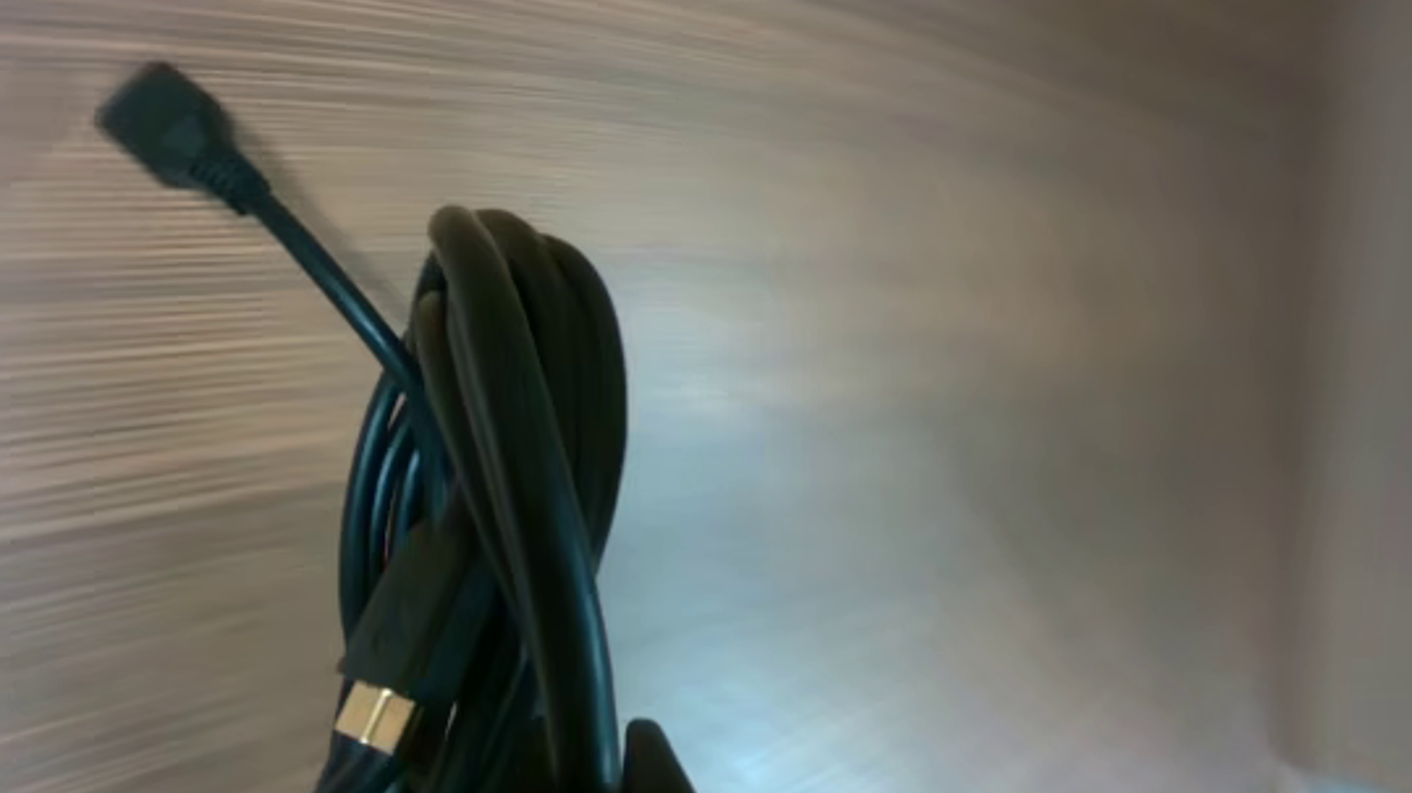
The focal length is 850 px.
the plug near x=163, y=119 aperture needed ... 2.3 cm
